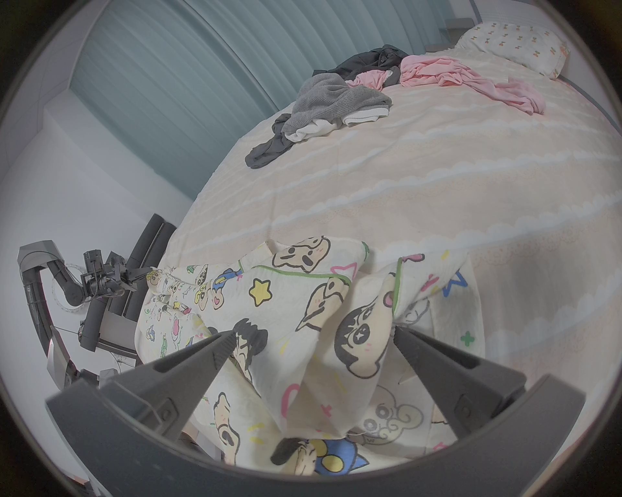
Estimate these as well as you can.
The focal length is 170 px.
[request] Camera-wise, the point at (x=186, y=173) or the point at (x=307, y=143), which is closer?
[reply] The point at (x=307, y=143)
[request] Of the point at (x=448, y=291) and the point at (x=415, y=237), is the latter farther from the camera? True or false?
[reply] True
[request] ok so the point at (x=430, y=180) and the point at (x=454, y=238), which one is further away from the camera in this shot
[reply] The point at (x=430, y=180)
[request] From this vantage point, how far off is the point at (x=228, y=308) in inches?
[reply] 5.5 inches
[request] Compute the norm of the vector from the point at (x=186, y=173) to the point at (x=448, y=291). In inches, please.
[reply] 95.0 inches
